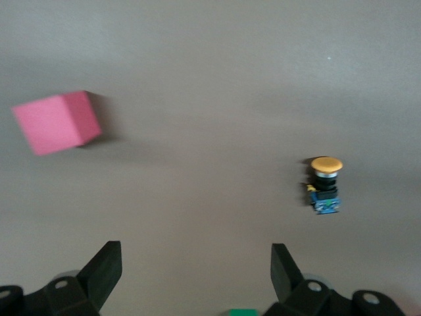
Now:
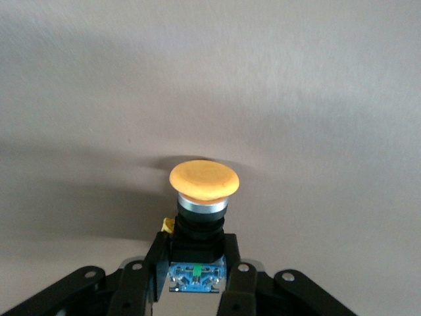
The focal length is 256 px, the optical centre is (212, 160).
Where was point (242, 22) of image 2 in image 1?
[345, 80]
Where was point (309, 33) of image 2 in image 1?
[375, 80]
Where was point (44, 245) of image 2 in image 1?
[255, 182]
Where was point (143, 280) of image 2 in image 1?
on the gripper
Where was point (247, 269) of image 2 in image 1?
on the gripper
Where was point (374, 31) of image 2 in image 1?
[408, 75]
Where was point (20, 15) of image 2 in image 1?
[261, 90]
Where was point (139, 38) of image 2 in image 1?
[302, 92]
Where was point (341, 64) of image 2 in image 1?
[392, 91]
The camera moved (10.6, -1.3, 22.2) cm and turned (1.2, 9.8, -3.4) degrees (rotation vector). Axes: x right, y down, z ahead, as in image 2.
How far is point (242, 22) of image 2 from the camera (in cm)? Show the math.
Match in image 1: (345, 80)
Lens distortion: small
Corrected for the turn = (345, 80) rotated by (-1.2, -9.8, 3.4) degrees = (297, 97)
Shift in y = 97 − 22 = 75 px
Pixels from centre = 97 − 160 = -63 px
Depth = (focal length × move down − pixels from centre × move ahead) ÷ shift = (256 × (-1.3) − (-63) × 22.2) ÷ 75 = (-332.8 − (-1398.6)) ÷ 75 = 1065.8 ÷ 75 = 14.2 cm
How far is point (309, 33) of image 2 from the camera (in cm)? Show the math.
Match in image 1: (375, 80)
Lens distortion: small
Corrected for the turn = (375, 80) rotated by (-1.2, -9.8, 3.4) degrees = (322, 100)
Shift in y = 100 − 33 = 67 px
Pixels from centre = 100 − 160 = -60 px
Depth = (focal length × move down − pixels from centre × move ahead) ÷ shift = (256 × (-1.3) − (-60) × 22.2) ÷ 67 = (-332.8 − (-1332)) ÷ 67 = 999.2 ÷ 67 = 14.9 cm
